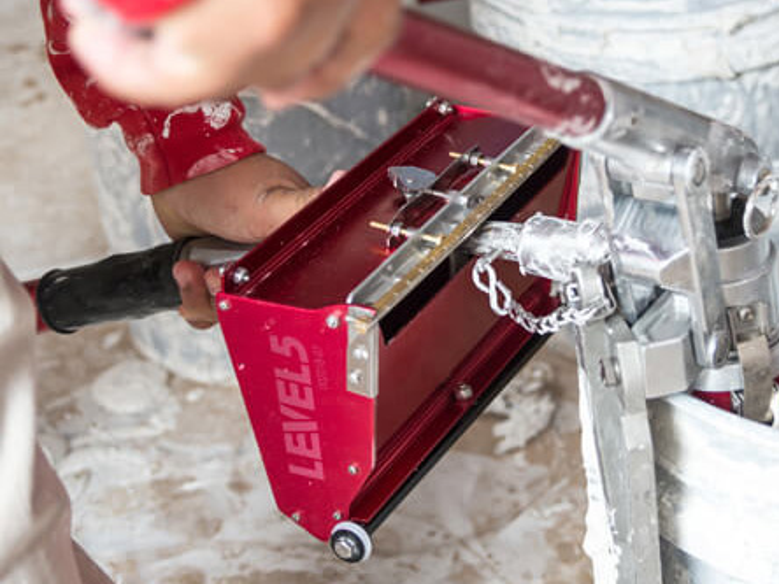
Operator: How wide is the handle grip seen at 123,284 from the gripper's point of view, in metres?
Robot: My estimate is 0.043 m.
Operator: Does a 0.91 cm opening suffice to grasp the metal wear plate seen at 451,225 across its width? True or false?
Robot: false
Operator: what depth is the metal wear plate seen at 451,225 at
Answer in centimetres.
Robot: The camera is 93.4 cm from the metal wear plate seen at 451,225.
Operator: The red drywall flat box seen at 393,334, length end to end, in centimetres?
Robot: It's about 25.7 cm long.
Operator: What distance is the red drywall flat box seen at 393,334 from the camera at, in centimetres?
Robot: It's about 97.0 cm away.
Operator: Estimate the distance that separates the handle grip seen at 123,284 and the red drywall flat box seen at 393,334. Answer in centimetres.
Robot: The distance is about 21.4 cm.
